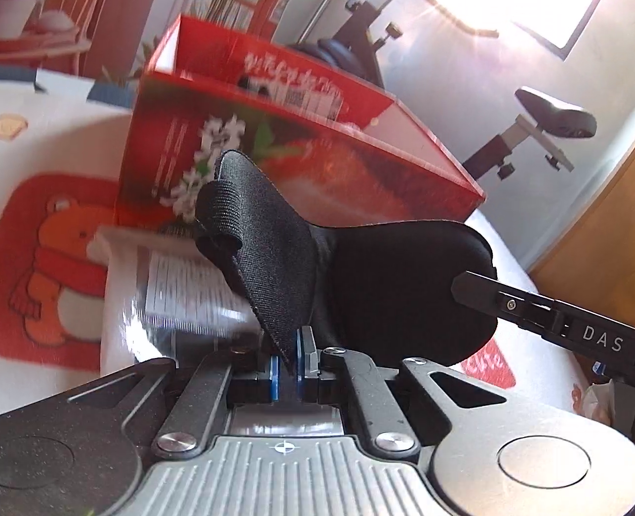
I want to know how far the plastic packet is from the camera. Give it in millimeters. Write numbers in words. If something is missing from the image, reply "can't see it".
Two hundred eight millimetres.
